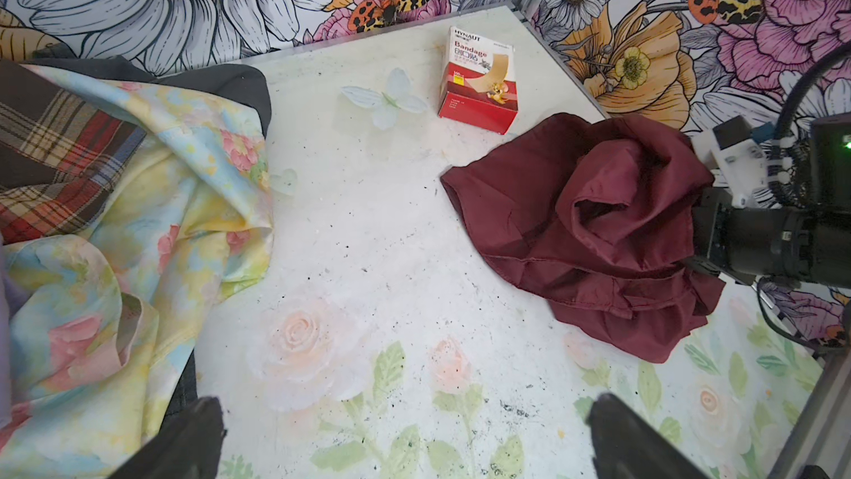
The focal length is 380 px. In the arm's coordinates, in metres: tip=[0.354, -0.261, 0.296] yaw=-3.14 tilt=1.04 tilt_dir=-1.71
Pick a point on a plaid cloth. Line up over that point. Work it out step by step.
Plaid cloth: pixel (19, 163)
Going straight down, the gripper lands at: (328, 446)
Offset right in the picture: about -0.247 m
Offset up in the picture: about 0.163 m
Picture right, in the arm's axes = (cos(yaw), sin(yaw)) = (cos(-3.14), sin(-3.14)) = (-1.000, -0.002)
Picture up, in the arm's axes = (-sin(yaw), cos(yaw)) = (0.002, -1.000)
Move = offset right * picture right + offset up * picture up = -0.247 * (-1.000, -0.002) + 0.163 * (0.002, -1.000) = (0.247, -0.163) m
Target = tip + move = (0.354, -0.261) + (0.247, -0.163) = (0.601, -0.424) m
Distance to move = sqrt(0.247^2 + (-0.163)^2) = 0.296 m
Lined up before the move (within 0.02 m)? 0.296 >= 0.02, so no
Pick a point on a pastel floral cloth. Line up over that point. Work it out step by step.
Pastel floral cloth: pixel (165, 233)
Going straight down, the gripper lands at: (328, 446)
Offset right in the picture: about -0.146 m
Offset up in the picture: about 0.132 m
Picture right, in the arm's axes = (cos(yaw), sin(yaw)) = (cos(-3.14), sin(-3.14)) = (-1.000, -0.002)
Picture up, in the arm's axes = (-sin(yaw), cos(yaw)) = (0.002, -1.000)
Move = offset right * picture right + offset up * picture up = -0.146 * (-1.000, -0.002) + 0.132 * (0.002, -1.000) = (0.146, -0.132) m
Target = tip + move = (0.354, -0.261) + (0.146, -0.132) = (0.500, -0.393) m
Distance to move = sqrt(0.146^2 + (-0.132)^2) = 0.197 m
Lined up before the move (within 0.02 m)? 0.197 >= 0.02, so no
